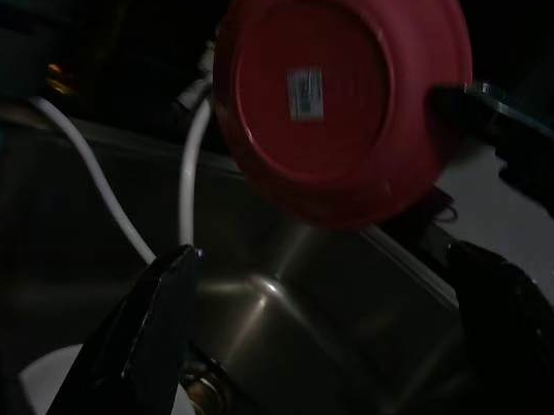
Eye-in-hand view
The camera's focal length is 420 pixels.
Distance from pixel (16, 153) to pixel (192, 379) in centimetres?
30.8
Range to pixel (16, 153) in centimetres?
37.6
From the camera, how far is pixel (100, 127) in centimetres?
44.3
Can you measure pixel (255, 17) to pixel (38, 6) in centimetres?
16.6
